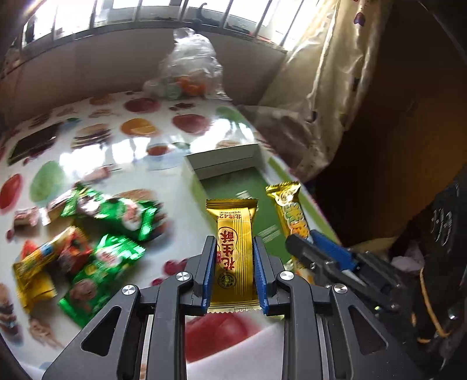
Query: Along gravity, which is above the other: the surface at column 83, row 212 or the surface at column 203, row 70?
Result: The surface at column 203, row 70 is higher.
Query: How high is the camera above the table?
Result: The camera is at 208 millimetres.
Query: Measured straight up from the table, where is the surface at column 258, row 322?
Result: Its height is 0 millimetres.
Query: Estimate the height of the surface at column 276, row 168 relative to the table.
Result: It's 26 millimetres up.
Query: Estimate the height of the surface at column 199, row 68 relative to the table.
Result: Its height is 97 millimetres.
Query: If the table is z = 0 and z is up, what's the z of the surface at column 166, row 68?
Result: Its height is 86 millimetres.
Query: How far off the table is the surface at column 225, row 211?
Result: Its height is 106 millimetres.
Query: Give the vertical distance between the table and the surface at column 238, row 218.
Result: It's 110 millimetres up.
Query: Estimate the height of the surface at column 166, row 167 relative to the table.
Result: Its height is 0 millimetres.
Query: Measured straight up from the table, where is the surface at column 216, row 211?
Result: Its height is 104 millimetres.
